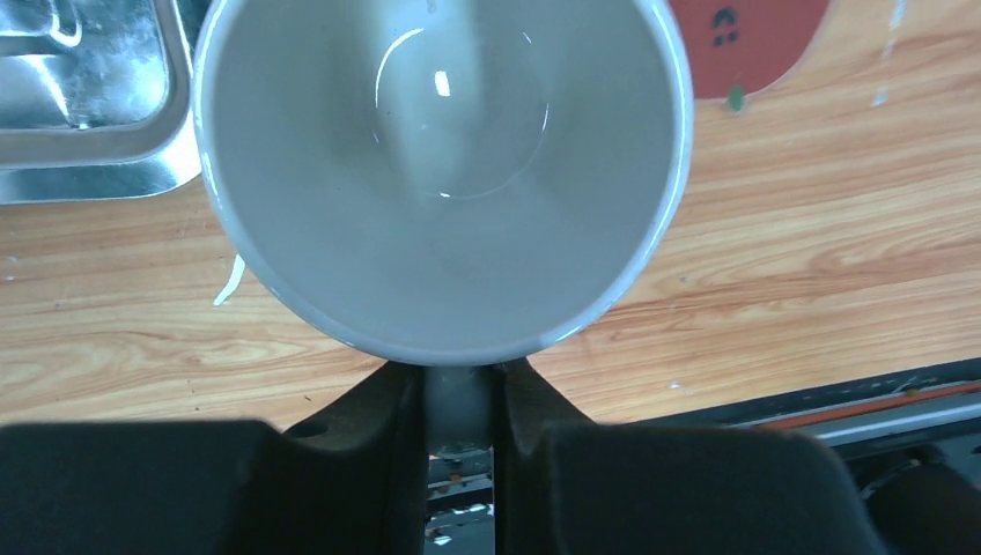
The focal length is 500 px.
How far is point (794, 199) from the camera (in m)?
0.209
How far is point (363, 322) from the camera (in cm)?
9.9
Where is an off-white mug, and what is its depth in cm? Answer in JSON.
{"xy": [444, 139], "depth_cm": 16.1}
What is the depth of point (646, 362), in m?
0.234
